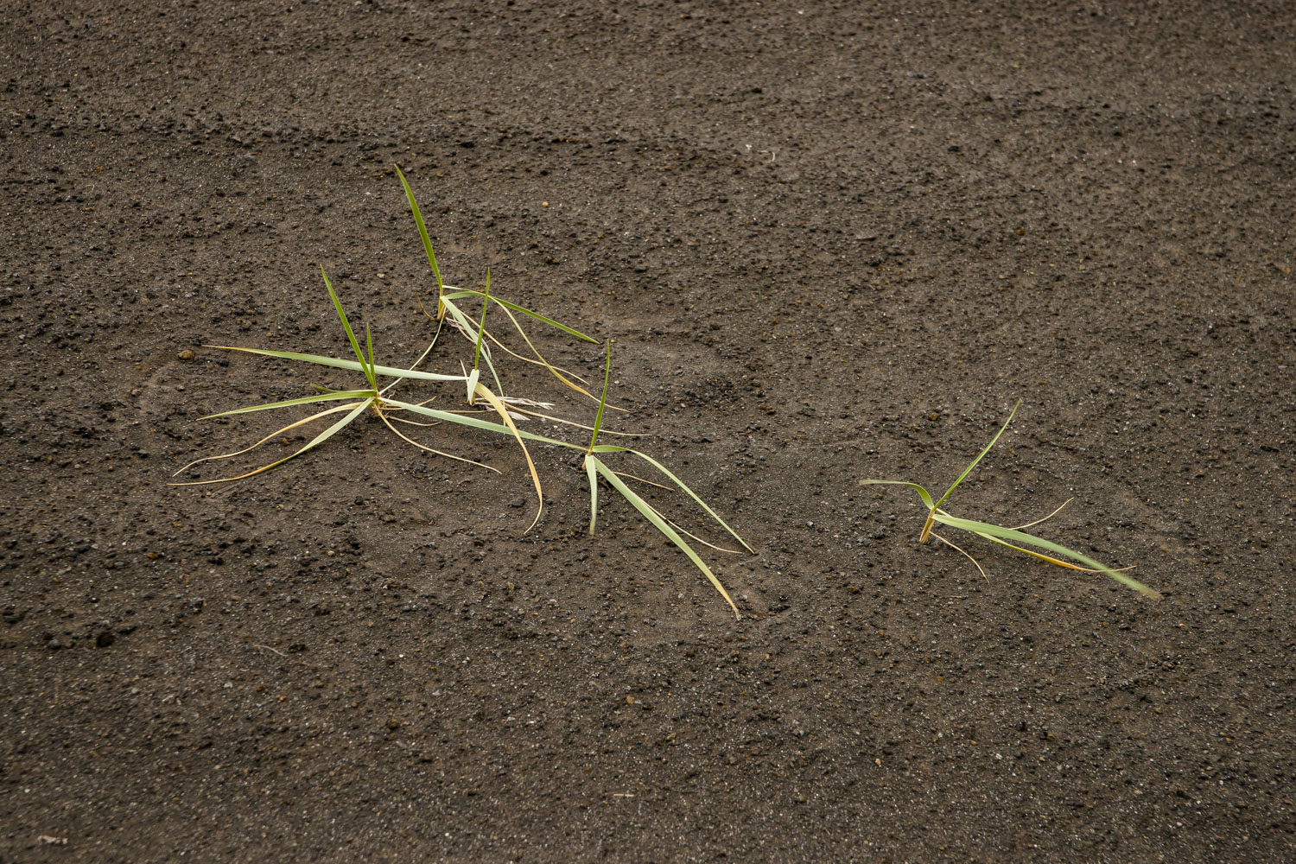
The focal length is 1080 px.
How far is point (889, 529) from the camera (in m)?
0.921
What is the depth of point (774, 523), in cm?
91.6
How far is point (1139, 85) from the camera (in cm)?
132.1
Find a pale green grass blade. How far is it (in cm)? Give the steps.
Position in the image: (339, 363)
Edges: (205, 345), (466, 378)
Size in the image = sqrt((466 - 205)**2 + (378 - 345)**2) = 263 px
Physical size ~ 23.2 cm
Depth = focal length * physical size / size in the image = 1080 * 23.2 / 263 = 95.3 cm
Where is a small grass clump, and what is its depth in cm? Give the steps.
Position in the image: (466, 417)
Edges: (217, 347), (746, 542)
Size in the image = sqrt((746 - 217)**2 + (542 - 347)**2) = 564 px
Physical size ~ 49.7 cm
Depth = focal length * physical size / size in the image = 1080 * 49.7 / 564 = 95.2 cm
